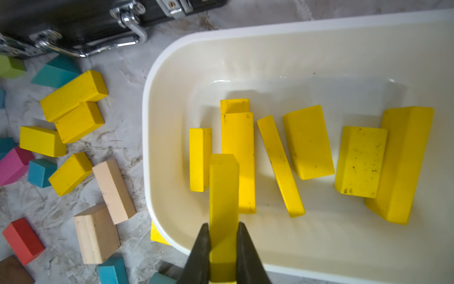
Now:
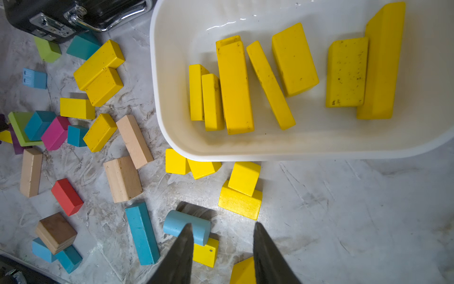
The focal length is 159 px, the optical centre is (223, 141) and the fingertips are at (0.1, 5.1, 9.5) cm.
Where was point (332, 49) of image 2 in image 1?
[349, 134]
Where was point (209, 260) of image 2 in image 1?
out of view
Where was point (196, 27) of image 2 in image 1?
[199, 78]
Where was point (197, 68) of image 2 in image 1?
[199, 132]
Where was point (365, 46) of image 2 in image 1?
[384, 139]
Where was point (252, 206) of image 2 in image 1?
out of view
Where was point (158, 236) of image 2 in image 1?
out of view
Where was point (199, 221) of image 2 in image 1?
out of view
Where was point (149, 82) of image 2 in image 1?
[137, 126]
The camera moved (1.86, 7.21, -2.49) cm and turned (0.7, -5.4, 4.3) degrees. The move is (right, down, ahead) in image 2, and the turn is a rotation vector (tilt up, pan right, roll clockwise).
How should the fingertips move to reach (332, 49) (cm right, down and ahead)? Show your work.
In image 1: (349, 134)
Lens distortion: small, but non-square pixels can throw off triangulation
Estimated depth ≈ 15.9 cm
Right of the camera ≈ 10.9 cm
Down from the camera ≈ -8.5 cm
From the fingertips = (right, down, depth) - fingertips = (10.9, -8.5, 15.9) - (0.1, 5.1, 9.5) = (10.8, -13.6, 6.4) cm
Would the fingertips close on that exact spot? no
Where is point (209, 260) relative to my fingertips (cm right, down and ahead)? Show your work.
In image 1: out of view, so can't triangulate
Estimated depth ≈ 22.0 cm
Right of the camera ≈ -2.0 cm
Down from the camera ≈ 15.4 cm
From the fingertips = (right, down, depth) - fingertips = (-2.0, 15.4, 22.0) - (0.1, 5.1, 9.5) = (-2.1, 10.3, 12.5) cm
Would the fingertips close on that exact spot? no
